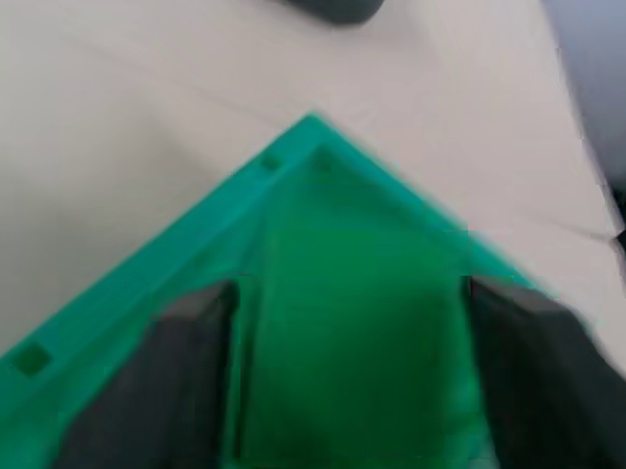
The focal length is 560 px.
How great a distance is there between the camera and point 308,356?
0.102 m

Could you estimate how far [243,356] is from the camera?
10.4 cm

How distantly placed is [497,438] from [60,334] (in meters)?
0.082

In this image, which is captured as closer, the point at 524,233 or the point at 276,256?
the point at 276,256

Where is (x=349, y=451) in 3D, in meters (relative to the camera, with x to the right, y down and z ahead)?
(0.006, 0.037, 0.094)

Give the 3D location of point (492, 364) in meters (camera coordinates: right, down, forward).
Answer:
(0.028, 0.020, 0.086)

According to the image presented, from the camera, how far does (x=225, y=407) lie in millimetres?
94

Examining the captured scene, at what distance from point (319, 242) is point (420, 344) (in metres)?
0.031

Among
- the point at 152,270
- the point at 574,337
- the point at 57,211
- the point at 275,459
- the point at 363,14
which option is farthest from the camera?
the point at 363,14

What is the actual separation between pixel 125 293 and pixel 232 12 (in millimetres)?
275

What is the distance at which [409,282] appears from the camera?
0.112 m

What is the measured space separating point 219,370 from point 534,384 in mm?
45

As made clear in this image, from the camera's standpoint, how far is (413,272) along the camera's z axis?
114 millimetres

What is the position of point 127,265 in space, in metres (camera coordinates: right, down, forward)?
(-0.039, 0.006, 0.118)

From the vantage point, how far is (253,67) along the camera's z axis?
320 mm

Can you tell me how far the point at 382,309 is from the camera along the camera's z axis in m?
0.107

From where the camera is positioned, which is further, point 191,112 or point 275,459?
point 191,112

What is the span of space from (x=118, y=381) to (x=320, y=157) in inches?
3.82

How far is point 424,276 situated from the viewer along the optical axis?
11.3 centimetres

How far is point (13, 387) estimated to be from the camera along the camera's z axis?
0.341 ft

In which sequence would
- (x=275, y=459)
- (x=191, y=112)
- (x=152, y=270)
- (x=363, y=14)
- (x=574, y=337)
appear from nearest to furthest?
(x=574, y=337) → (x=275, y=459) → (x=152, y=270) → (x=191, y=112) → (x=363, y=14)

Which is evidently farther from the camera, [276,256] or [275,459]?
[276,256]

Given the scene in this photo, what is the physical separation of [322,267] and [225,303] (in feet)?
0.094
